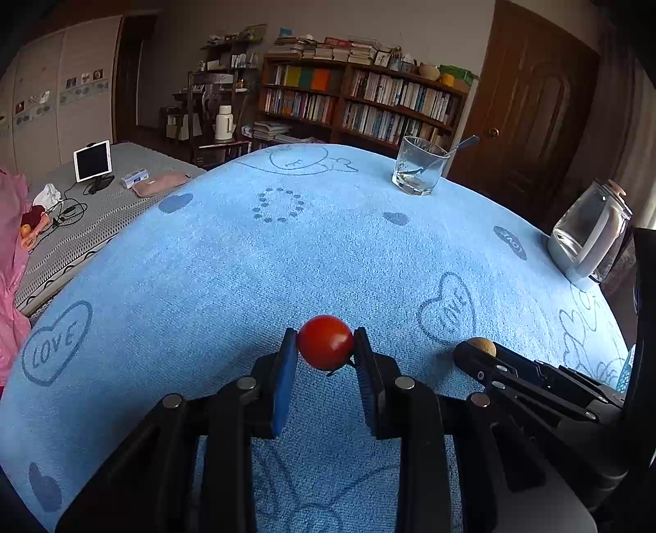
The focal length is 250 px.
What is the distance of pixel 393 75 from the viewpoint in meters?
1.259

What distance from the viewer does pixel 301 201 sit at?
0.834 feet

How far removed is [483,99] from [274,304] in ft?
6.201

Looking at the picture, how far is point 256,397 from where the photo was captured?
7.2 centimetres

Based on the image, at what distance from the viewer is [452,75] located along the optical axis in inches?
41.49

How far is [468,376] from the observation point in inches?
5.80

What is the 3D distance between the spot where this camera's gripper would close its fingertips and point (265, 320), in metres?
0.043

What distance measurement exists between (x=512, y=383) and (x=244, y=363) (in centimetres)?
13.8

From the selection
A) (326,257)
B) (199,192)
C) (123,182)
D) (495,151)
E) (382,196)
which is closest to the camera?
(326,257)

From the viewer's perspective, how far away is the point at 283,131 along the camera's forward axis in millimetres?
1929

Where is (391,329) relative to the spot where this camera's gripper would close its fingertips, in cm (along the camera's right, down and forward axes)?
(4.6, 0.6, 3.7)

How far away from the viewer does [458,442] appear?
0.057 meters

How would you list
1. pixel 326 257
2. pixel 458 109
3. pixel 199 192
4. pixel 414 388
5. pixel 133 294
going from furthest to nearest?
1. pixel 458 109
2. pixel 199 192
3. pixel 326 257
4. pixel 133 294
5. pixel 414 388

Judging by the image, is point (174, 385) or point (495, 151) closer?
point (174, 385)

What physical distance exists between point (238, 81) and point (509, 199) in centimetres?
268.2

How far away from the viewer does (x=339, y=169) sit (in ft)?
1.142

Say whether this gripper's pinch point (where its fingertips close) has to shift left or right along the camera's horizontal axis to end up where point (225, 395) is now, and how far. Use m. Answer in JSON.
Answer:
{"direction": "left", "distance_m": 0.032}

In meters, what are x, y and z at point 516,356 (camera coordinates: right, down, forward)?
(0.131, 0.059, 0.128)

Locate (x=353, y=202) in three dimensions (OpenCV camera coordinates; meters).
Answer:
(0.032, -0.078, 0.279)

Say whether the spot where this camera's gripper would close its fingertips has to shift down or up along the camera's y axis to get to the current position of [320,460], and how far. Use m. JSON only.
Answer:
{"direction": "down", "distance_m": 0.059}

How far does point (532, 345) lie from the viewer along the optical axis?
17.4cm

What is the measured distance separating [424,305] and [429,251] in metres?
0.072

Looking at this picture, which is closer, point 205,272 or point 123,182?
point 205,272

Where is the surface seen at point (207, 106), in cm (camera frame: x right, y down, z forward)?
(-90.7, -125.7, 148.2)

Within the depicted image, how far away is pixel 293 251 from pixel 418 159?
24.4cm

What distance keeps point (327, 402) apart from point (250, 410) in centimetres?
6.7

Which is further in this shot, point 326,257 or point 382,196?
point 382,196
